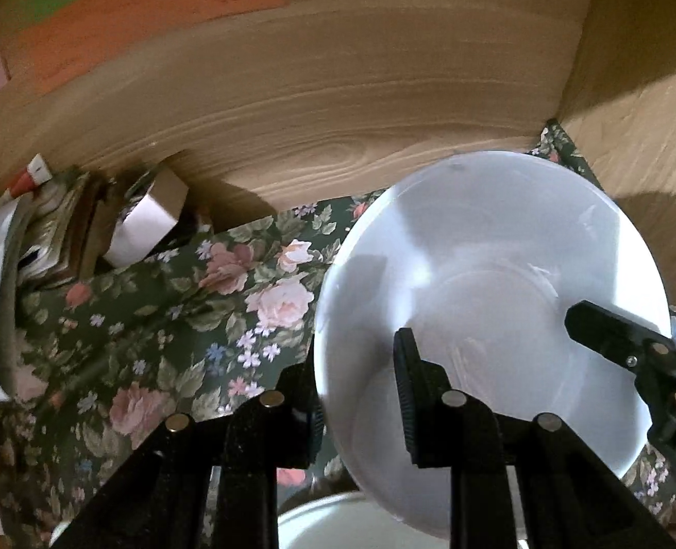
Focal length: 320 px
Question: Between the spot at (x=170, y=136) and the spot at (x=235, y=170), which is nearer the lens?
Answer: spot at (x=170, y=136)

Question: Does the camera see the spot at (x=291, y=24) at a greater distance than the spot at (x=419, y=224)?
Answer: yes

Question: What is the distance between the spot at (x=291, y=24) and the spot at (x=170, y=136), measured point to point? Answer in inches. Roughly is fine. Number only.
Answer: 5

